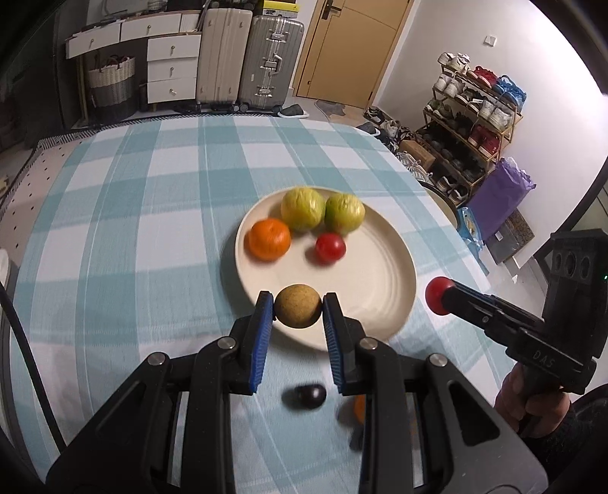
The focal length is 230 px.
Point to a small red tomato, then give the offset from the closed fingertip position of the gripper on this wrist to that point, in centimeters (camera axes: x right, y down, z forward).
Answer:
(330, 248), offset (3.2, -2.4, 10.2)

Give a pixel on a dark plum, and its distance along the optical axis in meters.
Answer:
(309, 395), 0.145 meters

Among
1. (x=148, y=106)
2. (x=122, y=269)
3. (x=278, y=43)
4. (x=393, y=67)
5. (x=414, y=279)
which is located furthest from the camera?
(x=393, y=67)

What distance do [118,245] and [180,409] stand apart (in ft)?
0.584

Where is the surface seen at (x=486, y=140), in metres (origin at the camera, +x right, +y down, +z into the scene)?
(1.209, -0.625, 1.034)

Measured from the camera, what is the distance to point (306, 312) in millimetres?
117

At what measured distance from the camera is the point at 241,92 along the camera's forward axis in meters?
1.355

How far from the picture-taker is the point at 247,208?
10.84 inches

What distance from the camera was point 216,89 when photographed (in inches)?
49.75

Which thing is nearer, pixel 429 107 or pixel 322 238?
pixel 322 238

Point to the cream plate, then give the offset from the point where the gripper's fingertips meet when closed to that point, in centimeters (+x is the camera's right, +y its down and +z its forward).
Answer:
(380,289), offset (9.1, 2.2, 11.3)

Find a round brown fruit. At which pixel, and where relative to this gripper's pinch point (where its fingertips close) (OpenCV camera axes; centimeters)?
(297, 310), offset (0.0, 0.2, -1.4)

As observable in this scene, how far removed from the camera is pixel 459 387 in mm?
51

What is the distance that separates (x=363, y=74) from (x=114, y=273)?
8.484 feet

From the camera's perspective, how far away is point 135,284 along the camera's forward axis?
180mm

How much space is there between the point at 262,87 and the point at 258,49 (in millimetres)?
293

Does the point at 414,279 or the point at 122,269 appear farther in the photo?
the point at 414,279

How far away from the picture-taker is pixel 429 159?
137.1 centimetres

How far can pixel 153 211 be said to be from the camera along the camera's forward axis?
23.7 centimetres

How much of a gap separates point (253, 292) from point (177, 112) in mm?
1628

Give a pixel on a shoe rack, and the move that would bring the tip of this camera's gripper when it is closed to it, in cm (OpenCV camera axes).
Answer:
[479,110], offset (115.9, -84.8, 85.7)

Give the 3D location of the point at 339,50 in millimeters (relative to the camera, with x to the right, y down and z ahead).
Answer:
(386, -1755, 1644)
